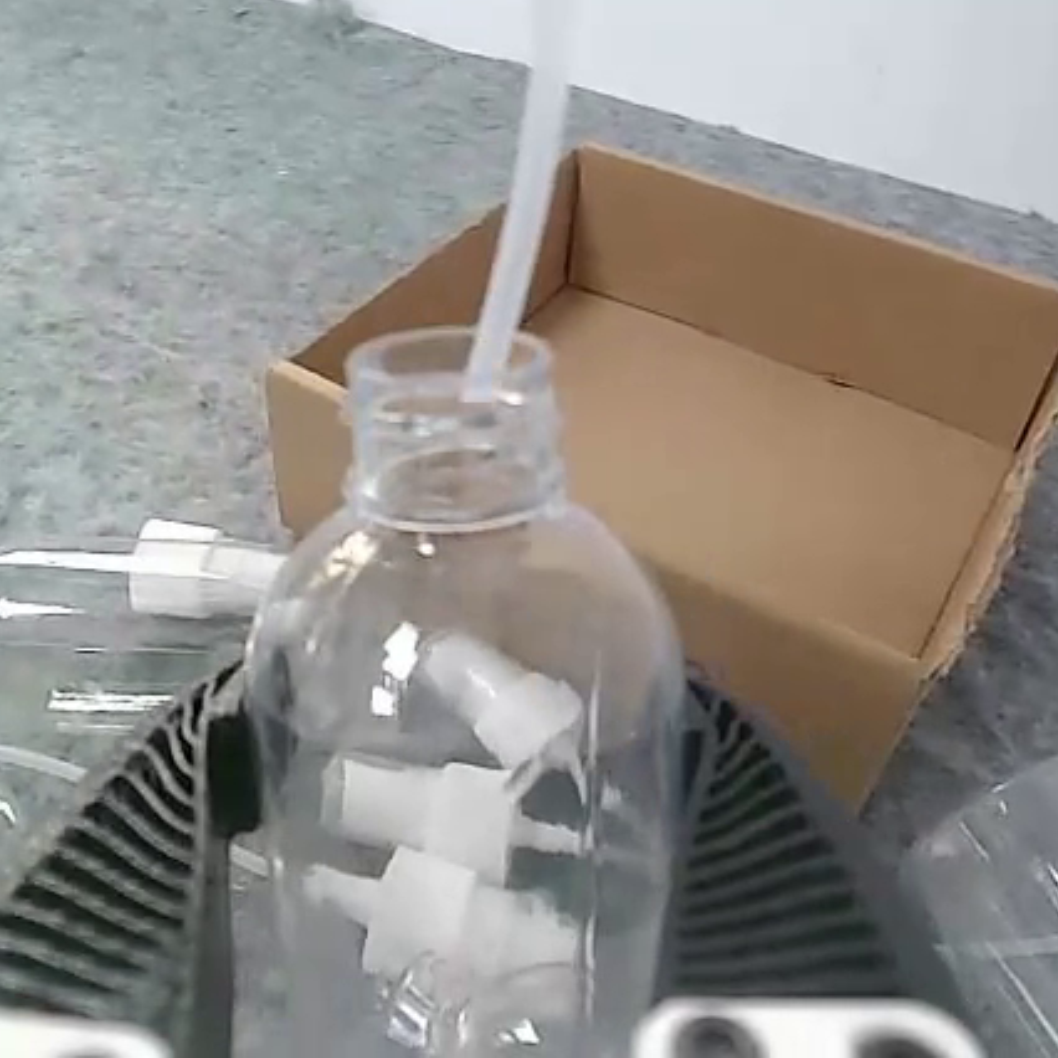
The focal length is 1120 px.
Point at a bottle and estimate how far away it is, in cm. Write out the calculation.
Location: (465, 666)
Endpoints: (249, 694), (681, 690)
Apparent span = sqrt((681 - 249)^2 + (694 - 690)^2) = 432 px
Physical span: about 4.4 cm
Depth = focal length * physical span / apparent span = 1120 * 4.4 / 432 = 11.4 cm
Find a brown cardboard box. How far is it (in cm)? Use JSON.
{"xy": [813, 401], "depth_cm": 34.6}
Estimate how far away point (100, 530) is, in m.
0.298
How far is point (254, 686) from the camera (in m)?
0.114
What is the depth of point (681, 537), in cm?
29.7
